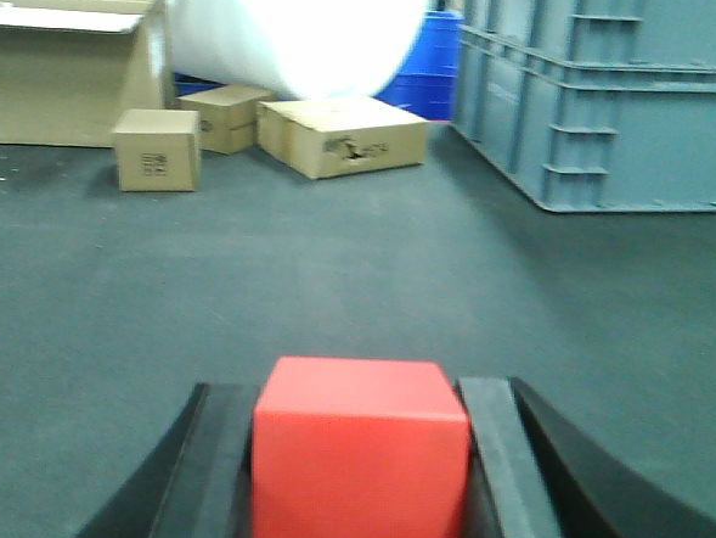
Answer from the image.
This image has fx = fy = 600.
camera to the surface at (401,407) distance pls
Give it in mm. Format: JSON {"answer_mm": 95}
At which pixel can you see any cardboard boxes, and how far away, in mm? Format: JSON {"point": [157, 147], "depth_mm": 910}
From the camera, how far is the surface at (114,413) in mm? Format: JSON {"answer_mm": 497}
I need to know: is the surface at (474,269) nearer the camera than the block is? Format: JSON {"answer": false}
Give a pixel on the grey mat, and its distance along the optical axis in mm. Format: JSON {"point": [327, 291], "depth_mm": 698}
